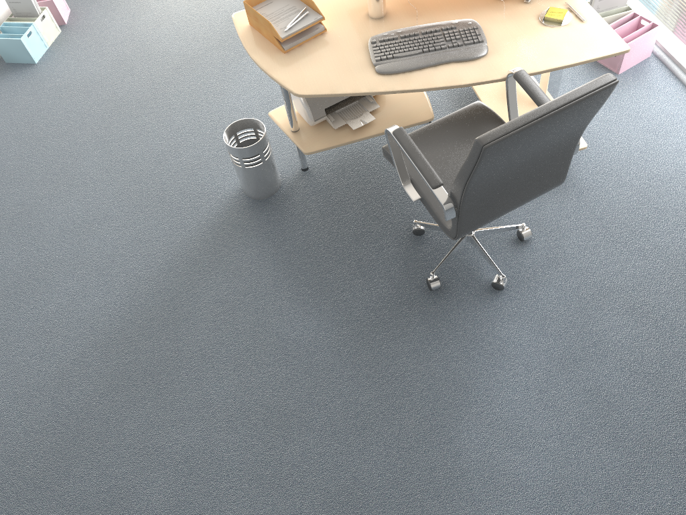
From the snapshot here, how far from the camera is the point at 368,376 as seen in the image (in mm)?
2439

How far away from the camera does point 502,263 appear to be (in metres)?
2.68

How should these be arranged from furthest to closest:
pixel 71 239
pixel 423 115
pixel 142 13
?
1. pixel 142 13
2. pixel 71 239
3. pixel 423 115

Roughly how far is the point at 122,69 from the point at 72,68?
0.38m

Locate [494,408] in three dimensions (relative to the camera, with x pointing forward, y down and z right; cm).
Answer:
(230, 58, 58)

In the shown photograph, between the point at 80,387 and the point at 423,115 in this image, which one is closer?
the point at 80,387

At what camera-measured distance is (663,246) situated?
2.62m

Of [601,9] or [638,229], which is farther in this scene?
[601,9]

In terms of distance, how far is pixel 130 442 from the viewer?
7.87ft

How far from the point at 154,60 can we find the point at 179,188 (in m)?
1.23

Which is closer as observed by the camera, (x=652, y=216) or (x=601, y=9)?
(x=652, y=216)

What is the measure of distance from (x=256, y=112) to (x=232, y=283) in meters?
1.19

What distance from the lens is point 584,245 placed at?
2680 mm

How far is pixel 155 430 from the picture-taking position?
2.42m

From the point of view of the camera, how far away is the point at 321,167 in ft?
10.4

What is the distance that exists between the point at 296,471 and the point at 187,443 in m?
0.46

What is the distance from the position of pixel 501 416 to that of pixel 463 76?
133cm

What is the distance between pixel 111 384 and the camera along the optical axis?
8.41ft

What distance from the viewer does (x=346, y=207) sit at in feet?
9.78

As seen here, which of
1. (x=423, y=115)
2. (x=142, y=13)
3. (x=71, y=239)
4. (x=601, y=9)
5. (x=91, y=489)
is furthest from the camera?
(x=142, y=13)

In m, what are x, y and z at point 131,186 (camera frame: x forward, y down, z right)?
(3.26, -0.39, -1.16)

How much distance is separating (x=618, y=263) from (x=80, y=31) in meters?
3.84

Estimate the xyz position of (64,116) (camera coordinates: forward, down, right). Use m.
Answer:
(3.69, -0.88, -1.73)
